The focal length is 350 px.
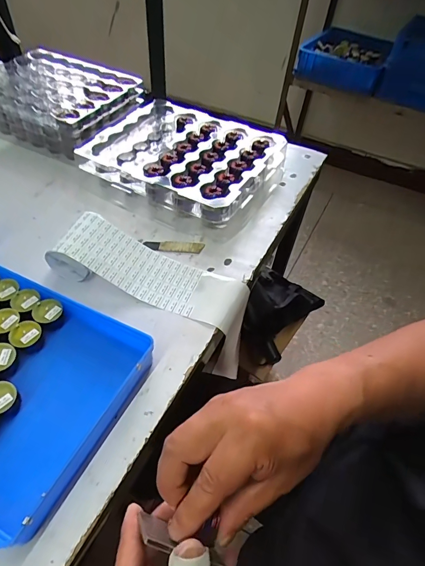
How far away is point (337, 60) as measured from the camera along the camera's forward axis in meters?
1.466

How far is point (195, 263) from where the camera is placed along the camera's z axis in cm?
53.3

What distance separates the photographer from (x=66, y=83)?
30.49 inches

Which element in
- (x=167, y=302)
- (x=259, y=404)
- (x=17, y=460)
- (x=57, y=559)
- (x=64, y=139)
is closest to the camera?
(x=259, y=404)

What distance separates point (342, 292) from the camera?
148.7 centimetres

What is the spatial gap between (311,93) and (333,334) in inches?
40.42

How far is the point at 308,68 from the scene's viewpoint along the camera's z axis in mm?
1488

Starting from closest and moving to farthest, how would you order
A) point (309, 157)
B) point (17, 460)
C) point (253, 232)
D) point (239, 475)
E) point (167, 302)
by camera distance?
point (239, 475), point (17, 460), point (167, 302), point (253, 232), point (309, 157)

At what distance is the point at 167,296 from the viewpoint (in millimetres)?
490

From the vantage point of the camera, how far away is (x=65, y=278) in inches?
19.62

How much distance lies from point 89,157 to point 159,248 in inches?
8.51

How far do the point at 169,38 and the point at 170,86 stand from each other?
372 mm

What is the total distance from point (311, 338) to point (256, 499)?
115.9 cm

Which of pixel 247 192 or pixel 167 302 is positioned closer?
pixel 167 302

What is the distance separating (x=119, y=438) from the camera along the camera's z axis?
0.358 metres

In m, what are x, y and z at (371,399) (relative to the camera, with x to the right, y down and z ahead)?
(0.130, 0.096, 0.286)

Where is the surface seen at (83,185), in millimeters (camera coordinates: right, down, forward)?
(-237, -178, 649)

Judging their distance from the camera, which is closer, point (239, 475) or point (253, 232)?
point (239, 475)

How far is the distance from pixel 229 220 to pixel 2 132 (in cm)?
56.1

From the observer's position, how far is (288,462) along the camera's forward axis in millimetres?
229

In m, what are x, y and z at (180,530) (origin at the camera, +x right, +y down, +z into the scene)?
(-0.021, 0.164, 0.220)

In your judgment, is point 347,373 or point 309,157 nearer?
point 347,373

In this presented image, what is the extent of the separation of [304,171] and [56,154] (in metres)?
0.496
